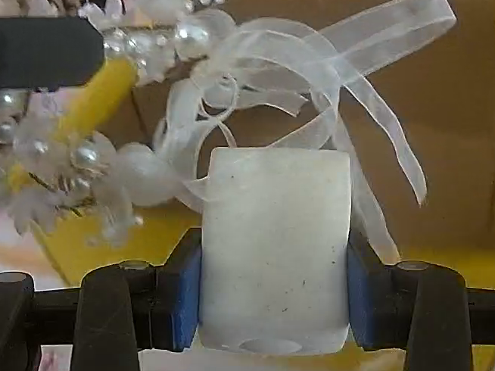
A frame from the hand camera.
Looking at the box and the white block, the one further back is the box.
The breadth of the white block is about 32 mm.
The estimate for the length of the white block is 47 mm.
